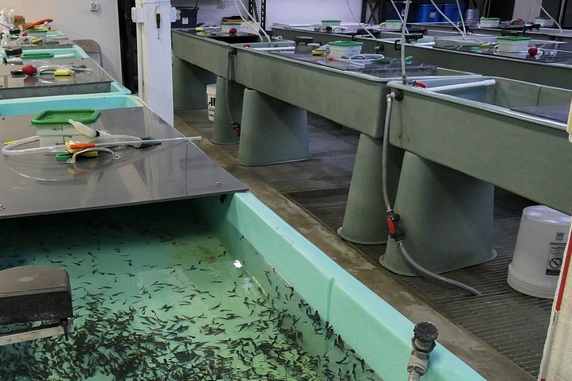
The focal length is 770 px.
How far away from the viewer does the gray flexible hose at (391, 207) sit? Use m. About 3.1 m.
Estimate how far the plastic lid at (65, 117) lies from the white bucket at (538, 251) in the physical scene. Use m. About 1.8 m.
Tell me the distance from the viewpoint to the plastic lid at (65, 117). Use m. About 2.3 m.
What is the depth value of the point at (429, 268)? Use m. About 3.1 m.
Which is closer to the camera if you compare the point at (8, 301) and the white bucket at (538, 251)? The point at (8, 301).
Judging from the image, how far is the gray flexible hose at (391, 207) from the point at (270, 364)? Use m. About 1.7 m.
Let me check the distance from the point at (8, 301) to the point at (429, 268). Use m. About 2.1 m.
